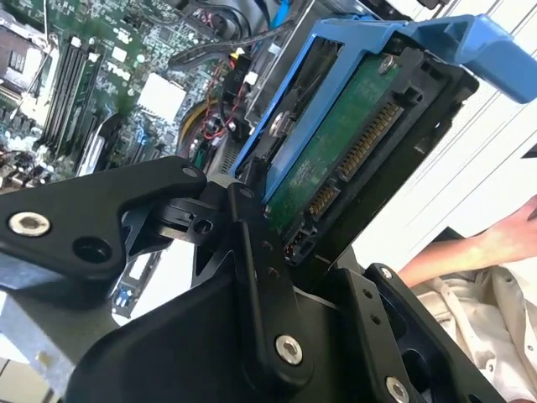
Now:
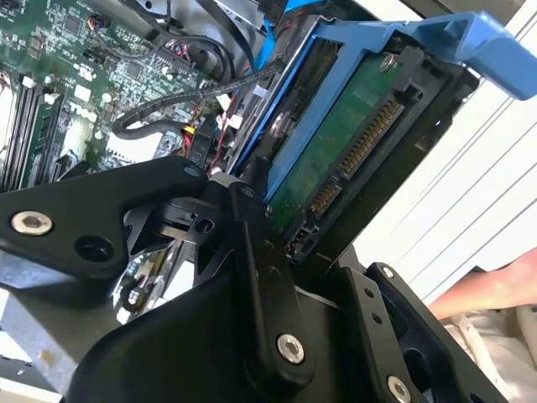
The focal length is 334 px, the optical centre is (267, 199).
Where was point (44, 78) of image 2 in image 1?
[88, 39]
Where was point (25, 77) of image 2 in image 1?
[74, 38]
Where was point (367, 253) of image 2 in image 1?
hidden
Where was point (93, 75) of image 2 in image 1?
[129, 39]
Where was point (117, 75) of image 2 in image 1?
[150, 39]
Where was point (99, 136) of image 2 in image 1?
[131, 93]
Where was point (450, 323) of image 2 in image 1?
[432, 290]
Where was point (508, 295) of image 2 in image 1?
[483, 258]
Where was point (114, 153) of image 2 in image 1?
[144, 108]
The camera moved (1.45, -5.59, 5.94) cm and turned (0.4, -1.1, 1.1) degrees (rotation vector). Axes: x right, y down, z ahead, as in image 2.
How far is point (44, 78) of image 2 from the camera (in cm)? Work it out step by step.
Match in image 1: (88, 39)
Lens distortion: small
Without the rotation = (88, 39) rotated by (-0.4, 1.1, -1.1) degrees = (94, 47)
Shift in x = 94 - 44 = 50 px
Pixels from centre = 94 - 267 = -173 px
Depth = (focal length × move right - pixels from centre × move ahead) / shift = (334 × 1.45 - (-173) × 5.94) / 50 = (484.3 - (-1027.62)) / 50 = 1511.92 / 50 = 30.2 cm
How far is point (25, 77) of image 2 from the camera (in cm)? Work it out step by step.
Match in image 1: (74, 38)
Lens distortion: small
Without the rotation = (74, 38) rotated by (-0.4, 1.1, -1.1) degrees = (80, 46)
Shift in x = 80 - 25 = 55 px
Pixels from centre = 80 - 267 = -187 px
Depth = (focal length × move right - pixels from centre × move ahead) / shift = (334 × 1.45 - (-187) × 5.94) / 55 = (484.3 - (-1110.78)) / 55 = 1595.08 / 55 = 29.0 cm
